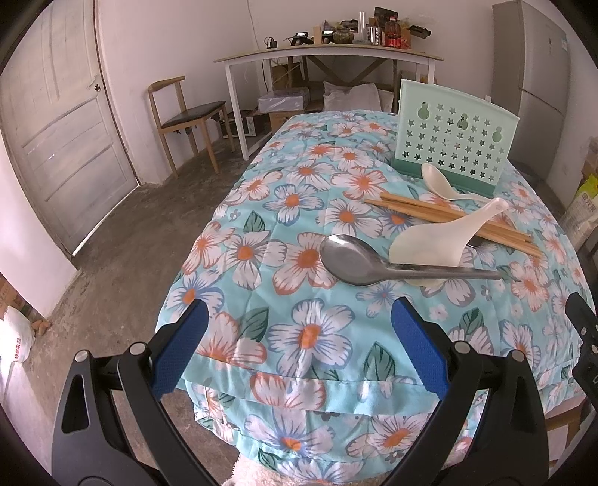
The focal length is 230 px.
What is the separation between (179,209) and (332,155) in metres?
1.10

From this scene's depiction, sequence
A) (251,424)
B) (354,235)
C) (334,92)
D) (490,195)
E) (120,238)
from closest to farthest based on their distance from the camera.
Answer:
(251,424)
(354,235)
(490,195)
(120,238)
(334,92)

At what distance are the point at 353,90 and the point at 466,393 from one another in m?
1.70

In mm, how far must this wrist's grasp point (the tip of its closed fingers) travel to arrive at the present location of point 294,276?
63

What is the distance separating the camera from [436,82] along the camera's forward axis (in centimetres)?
148.6

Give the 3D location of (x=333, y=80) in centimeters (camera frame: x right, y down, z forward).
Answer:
(29.4, -139.8, 168.1)

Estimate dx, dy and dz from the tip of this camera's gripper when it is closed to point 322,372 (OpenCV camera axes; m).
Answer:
(0.016, 0.059, 0.010)

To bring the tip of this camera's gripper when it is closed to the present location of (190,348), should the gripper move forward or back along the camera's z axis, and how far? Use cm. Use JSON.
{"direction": "back", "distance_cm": 4.6}

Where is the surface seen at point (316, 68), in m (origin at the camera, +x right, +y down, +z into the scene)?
(0.150, -1.604, 1.737)

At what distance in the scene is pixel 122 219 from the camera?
115.4cm

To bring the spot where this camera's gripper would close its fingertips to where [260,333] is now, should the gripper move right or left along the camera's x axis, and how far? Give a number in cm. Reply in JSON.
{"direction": "left", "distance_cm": 3.0}

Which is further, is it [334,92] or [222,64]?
[222,64]

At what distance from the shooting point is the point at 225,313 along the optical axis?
17.1cm

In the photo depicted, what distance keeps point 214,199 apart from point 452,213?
116.4 cm

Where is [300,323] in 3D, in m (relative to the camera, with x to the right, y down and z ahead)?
(0.000, 0.064, 0.165)

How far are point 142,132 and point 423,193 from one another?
167.4 cm

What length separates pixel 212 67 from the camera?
1.48 m

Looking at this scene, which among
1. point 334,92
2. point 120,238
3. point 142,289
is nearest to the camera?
point 142,289

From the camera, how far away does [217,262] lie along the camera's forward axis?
21.1 cm

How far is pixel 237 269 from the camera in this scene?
0.658 feet

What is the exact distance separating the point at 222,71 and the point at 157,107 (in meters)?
0.81

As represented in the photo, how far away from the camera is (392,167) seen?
31.4 centimetres

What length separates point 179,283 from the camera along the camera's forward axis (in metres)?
0.20

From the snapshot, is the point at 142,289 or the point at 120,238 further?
the point at 120,238

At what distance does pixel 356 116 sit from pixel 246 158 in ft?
3.82

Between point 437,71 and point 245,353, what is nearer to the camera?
point 245,353

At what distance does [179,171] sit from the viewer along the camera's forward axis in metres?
1.48
